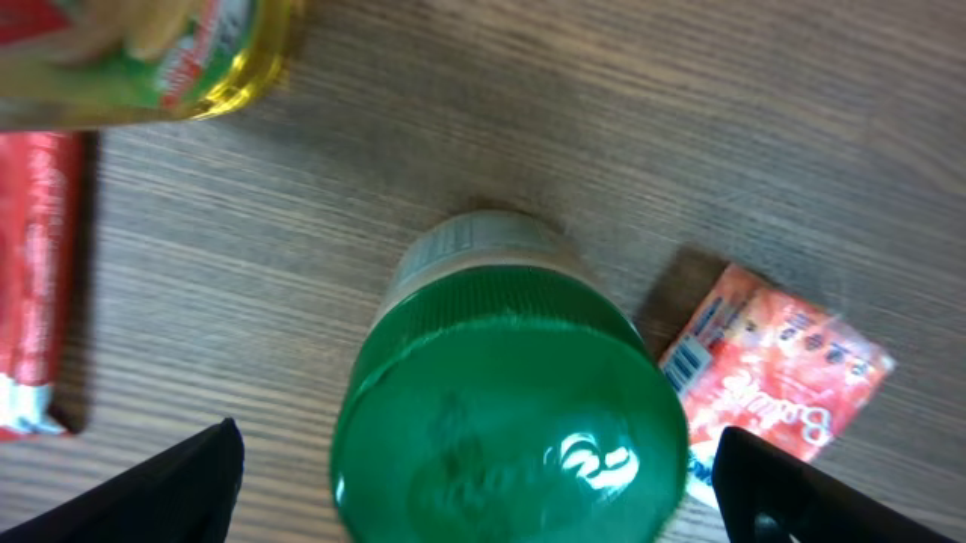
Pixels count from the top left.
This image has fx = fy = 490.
The location of the green-lidded tub at pixel <510, 432>: how do I move the bottle at pixel <109, 61> there, using the camera's left/right, up/down and forward/back?
A) right by 67 mm, down by 61 mm and back by 3 mm
B) right by 67 mm, up by 61 mm and back by 3 mm
C) left by 67 mm, down by 61 mm and back by 3 mm
D) left by 67 mm, up by 61 mm and back by 3 mm
A

Horizontally, relative to the bottle, is the red pouch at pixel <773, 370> left or right in the picture?
A) right
B) left
A

Tell me if the bottle is up or down from the red pouch in this photo.
A) down
B) up
B

The red pouch is where the green-lidded tub at pixel <510, 432> needs to go. Does it have to move closer to the camera or farther from the camera?
A) closer
B) farther
B

